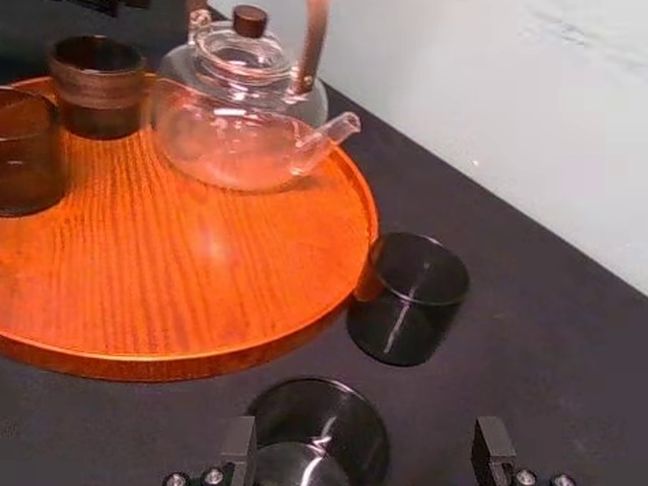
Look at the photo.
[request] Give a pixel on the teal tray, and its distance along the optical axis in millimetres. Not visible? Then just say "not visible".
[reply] not visible
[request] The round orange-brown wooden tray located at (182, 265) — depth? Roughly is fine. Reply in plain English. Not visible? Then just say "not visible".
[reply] Estimated at 358 mm.
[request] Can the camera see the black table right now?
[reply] yes
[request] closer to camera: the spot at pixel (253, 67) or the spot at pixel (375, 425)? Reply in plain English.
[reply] The spot at pixel (375, 425) is closer to the camera.
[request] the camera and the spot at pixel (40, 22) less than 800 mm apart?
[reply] yes
